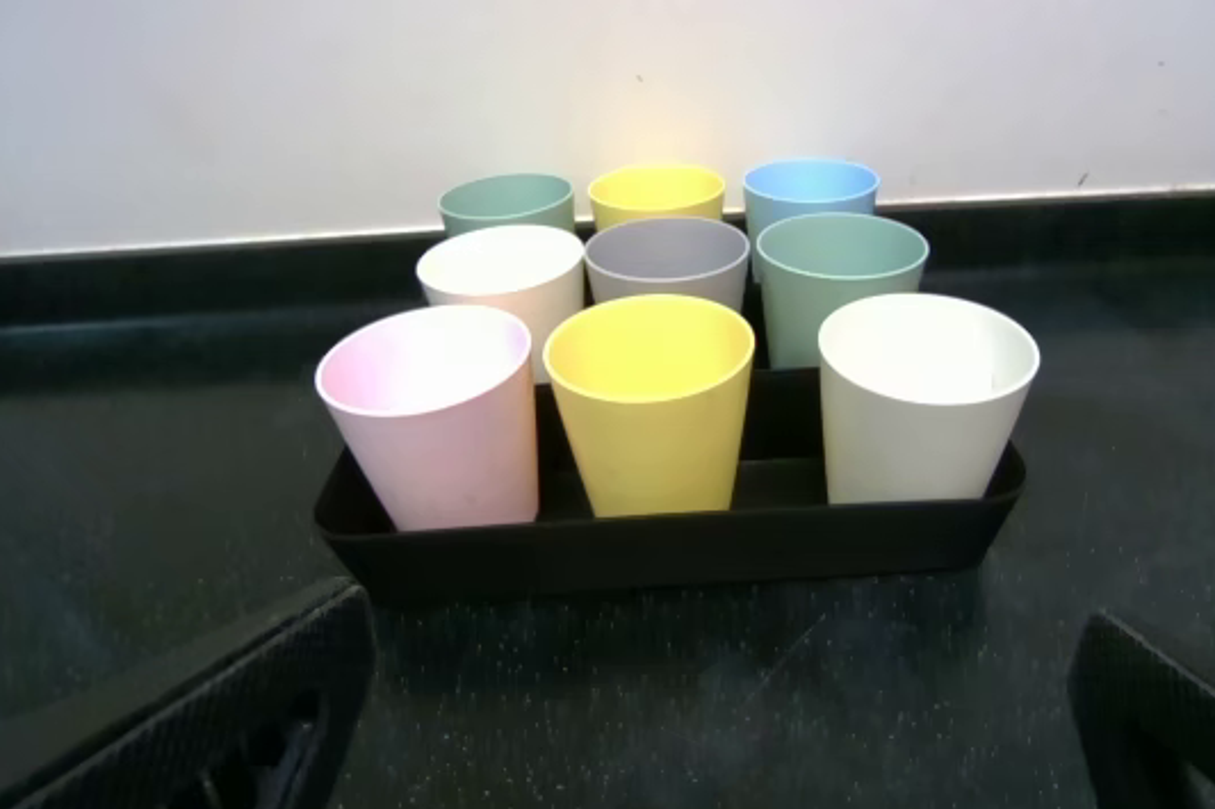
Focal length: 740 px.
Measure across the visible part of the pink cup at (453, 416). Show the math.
Real size ≈ 6.7 cm
Endpoints: (336, 423), (531, 412)
Size in pixels = √((531 - 336)² + (423 - 412)²) = 195 px
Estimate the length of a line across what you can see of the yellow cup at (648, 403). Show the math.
Real size ≈ 6.7 cm
Endpoints: (560, 409), (747, 398)
Size in pixels = √((747 - 560)² + (409 - 398)²) = 187 px
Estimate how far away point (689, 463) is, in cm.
27.0
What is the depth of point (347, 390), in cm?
27.7
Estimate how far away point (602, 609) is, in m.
0.285
